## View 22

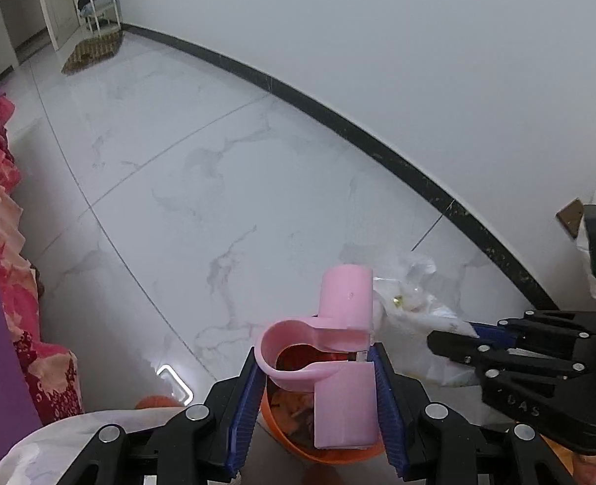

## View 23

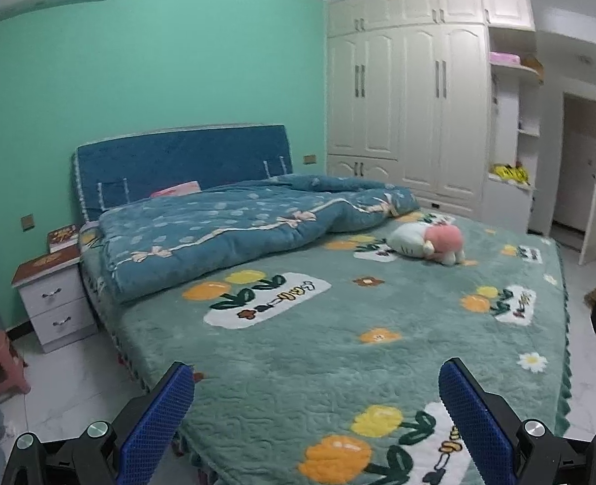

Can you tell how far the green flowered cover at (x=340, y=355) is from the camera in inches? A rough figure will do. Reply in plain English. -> The z-distance from the camera to the green flowered cover at (x=340, y=355) is 21 inches.
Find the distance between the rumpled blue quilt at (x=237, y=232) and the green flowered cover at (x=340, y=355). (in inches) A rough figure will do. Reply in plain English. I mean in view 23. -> The segment joining the rumpled blue quilt at (x=237, y=232) and the green flowered cover at (x=340, y=355) has a length of 23 inches.
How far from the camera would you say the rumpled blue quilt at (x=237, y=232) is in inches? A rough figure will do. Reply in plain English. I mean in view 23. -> The estimated depth of the rumpled blue quilt at (x=237, y=232) from the camera is 39 inches.
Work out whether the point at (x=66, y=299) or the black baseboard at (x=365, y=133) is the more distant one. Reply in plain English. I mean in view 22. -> Seen from the camera, of the point at (x=66, y=299) and the black baseboard at (x=365, y=133) the further one is the black baseboard at (x=365, y=133).
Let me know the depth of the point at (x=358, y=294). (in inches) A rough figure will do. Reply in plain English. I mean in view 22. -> Relative to the camera, the point at (x=358, y=294) sits at a depth of 5 inches.
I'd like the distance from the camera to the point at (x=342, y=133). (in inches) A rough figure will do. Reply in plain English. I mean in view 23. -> The image puts the point at (x=342, y=133) at a depth of 114 inches.
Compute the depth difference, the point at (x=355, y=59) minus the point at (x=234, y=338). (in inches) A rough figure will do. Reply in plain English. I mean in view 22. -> Relative to the camera, the point at (x=355, y=59) is deeper than the point at (x=234, y=338) by 5 inches.
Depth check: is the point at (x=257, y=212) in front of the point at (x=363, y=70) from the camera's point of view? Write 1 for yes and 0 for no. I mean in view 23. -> 1
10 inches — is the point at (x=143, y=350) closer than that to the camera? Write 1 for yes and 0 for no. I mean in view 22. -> 0
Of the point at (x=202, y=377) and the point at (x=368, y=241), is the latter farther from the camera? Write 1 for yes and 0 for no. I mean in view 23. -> 1
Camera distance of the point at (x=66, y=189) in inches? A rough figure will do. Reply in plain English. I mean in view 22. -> Relative to the camera, the point at (x=66, y=189) sits at a depth of 32 inches.
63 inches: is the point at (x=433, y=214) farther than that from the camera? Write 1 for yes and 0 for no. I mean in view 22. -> 0
